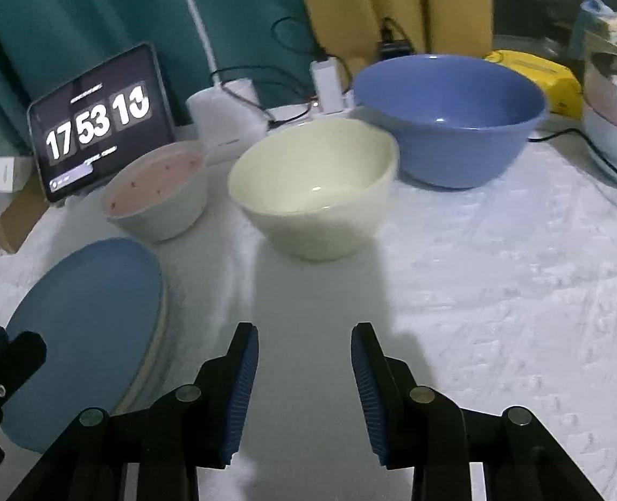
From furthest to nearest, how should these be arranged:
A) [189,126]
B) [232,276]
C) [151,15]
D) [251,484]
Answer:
[189,126] > [151,15] > [232,276] > [251,484]

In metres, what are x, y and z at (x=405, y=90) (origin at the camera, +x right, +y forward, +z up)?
(0.095, 0.286, 0.155)

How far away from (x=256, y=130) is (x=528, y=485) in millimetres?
428

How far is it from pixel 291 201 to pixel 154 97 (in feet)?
0.92

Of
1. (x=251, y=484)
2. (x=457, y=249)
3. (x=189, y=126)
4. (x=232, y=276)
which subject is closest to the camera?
(x=251, y=484)

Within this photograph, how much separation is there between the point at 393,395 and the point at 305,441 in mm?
104

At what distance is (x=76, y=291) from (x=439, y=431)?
307 millimetres

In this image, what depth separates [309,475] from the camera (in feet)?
0.47

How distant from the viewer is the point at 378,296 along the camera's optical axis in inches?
8.29

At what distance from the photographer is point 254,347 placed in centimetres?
11.1

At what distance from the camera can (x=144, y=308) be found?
8.63 inches

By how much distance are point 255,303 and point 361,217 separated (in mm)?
95

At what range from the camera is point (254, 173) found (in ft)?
0.82

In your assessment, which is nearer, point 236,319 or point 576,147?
point 236,319

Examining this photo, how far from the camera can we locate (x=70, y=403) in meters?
0.18

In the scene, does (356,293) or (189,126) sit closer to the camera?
(356,293)

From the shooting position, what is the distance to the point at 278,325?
0.21 m

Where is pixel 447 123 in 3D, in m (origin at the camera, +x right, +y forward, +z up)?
(0.142, 0.299, 0.129)

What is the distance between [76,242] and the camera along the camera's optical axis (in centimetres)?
33.9

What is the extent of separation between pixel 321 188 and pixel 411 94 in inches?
5.23

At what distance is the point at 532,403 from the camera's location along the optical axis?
13.5cm

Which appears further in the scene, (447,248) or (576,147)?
(576,147)

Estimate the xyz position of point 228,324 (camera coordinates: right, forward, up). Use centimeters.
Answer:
(-5.5, 22.1, -5.1)
